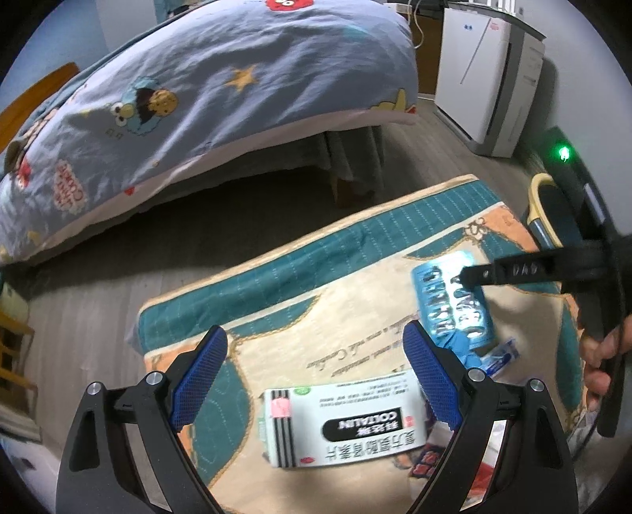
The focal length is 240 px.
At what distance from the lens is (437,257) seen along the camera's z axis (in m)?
0.244

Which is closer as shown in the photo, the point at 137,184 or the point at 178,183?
the point at 137,184

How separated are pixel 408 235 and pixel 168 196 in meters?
0.500

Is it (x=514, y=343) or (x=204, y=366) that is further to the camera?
(x=514, y=343)

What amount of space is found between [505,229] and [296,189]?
519 mm

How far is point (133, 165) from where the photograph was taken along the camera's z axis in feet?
1.148

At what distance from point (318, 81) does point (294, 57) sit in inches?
2.09

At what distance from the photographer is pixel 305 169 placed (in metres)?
0.683

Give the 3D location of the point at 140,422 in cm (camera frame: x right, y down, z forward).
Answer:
(-5.3, 4.8, 4.6)

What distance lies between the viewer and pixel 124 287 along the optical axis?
52.5 centimetres

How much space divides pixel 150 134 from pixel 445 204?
1.629 feet

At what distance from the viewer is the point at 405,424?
0.151m

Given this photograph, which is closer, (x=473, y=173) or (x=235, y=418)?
(x=235, y=418)

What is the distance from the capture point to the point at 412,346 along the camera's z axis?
0.106 m

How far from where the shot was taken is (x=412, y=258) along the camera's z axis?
247mm

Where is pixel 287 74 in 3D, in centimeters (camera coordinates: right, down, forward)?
(-4.1, -26.5, 26.8)

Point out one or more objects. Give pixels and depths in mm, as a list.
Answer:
- rug (354, 316): 221 mm

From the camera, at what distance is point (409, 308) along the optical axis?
0.219 meters
